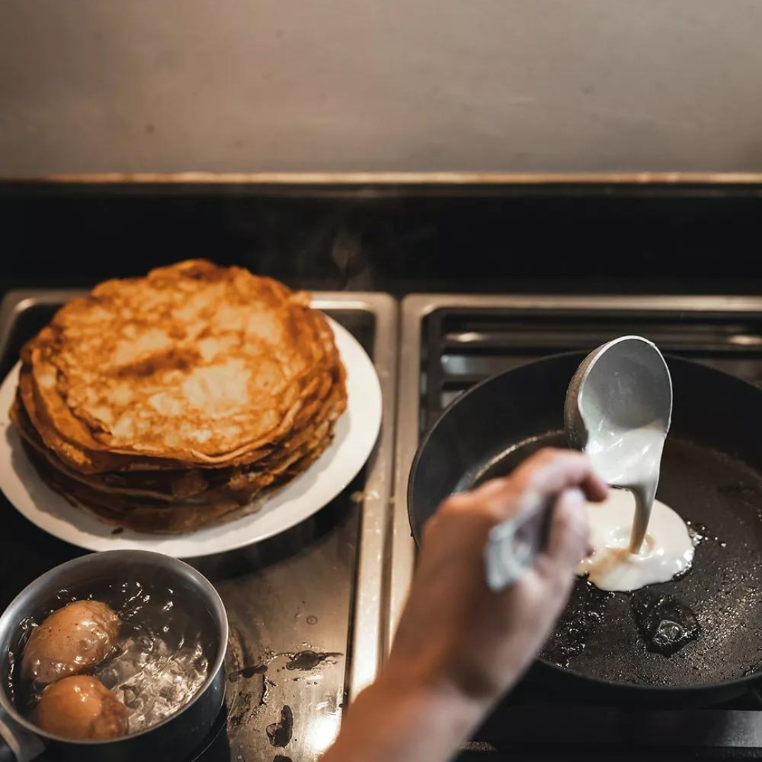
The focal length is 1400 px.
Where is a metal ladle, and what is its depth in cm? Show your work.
Pixel: (590, 411)
Opposite edges: (494, 590), (654, 345)
Apparent size = √((654 − 494)² + (590 − 345)²) = 293 px
Real size ≈ 16.6 cm
Depth = focal length × real size ÷ apparent size = 1400 × 16.6 ÷ 293 = 79.3 cm
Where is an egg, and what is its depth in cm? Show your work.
Pixel: (70, 640)
Opposite edges: (22, 673), (115, 612)
Apparent size = √((115 − 22)² + (673 − 612)²) = 111 px
Real size ≈ 5.9 cm
Depth = focal length × real size ÷ apparent size = 1400 × 5.9 ÷ 111 = 74.4 cm
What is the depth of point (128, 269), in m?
1.035
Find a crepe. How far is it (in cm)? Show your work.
Pixel: (178, 394)
Opposite edges: (16, 427), (341, 363)
Apparent size = √((341 − 16)² + (427 − 363)²) = 331 px
Real size ≈ 20.6 cm
Depth = focal length × real size ÷ apparent size = 1400 × 20.6 ÷ 331 = 87.1 cm
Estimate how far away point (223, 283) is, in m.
0.951
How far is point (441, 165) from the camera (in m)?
0.981
